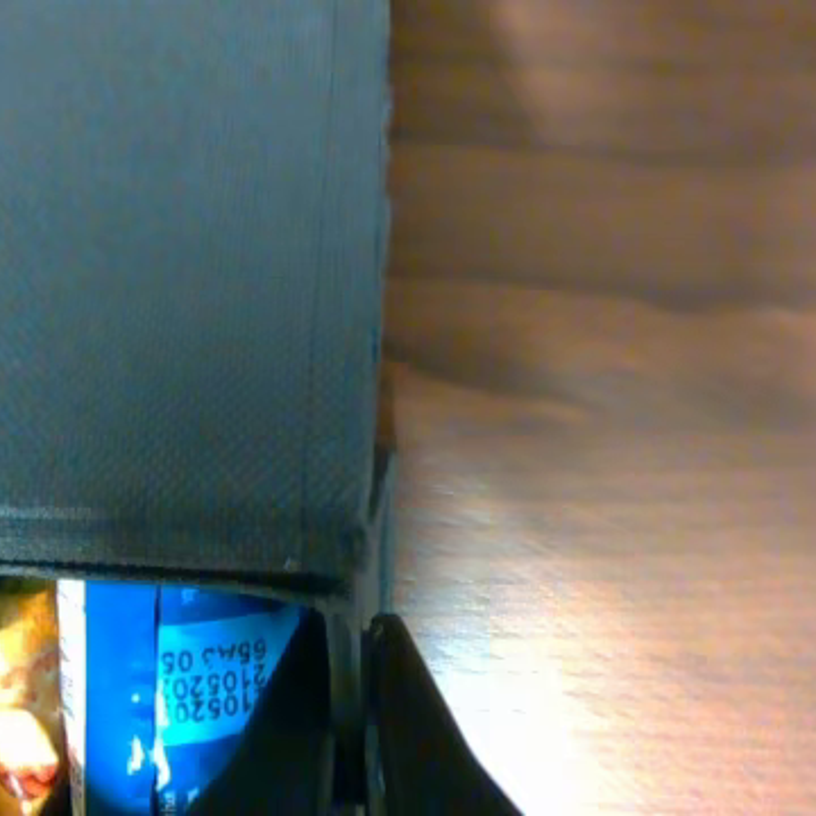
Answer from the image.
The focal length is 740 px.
**What's the spacing between the jaw tips and the blue snack packet at 171,647? Reply in plain English.**
The distance from the fingertips to the blue snack packet at 171,647 is 0.9 inches.

